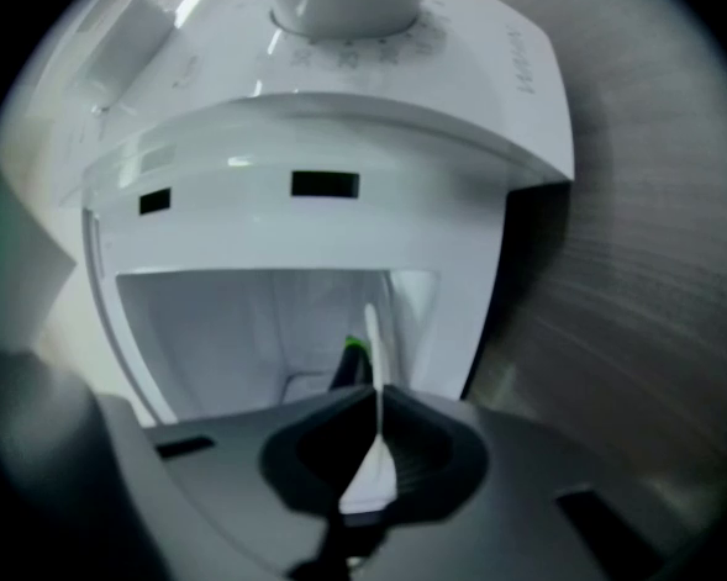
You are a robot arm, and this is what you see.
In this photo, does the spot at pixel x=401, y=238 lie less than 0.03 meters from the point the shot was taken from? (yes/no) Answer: no
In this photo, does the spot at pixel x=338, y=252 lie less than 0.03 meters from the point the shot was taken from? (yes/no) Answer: no
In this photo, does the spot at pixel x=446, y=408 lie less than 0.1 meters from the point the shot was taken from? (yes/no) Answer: yes
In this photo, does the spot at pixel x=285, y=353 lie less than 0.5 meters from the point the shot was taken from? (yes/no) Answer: yes
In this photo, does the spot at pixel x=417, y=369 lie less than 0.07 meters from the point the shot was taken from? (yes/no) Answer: no
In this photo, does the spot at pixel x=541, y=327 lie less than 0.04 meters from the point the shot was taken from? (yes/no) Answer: no
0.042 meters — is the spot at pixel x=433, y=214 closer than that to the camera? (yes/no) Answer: no
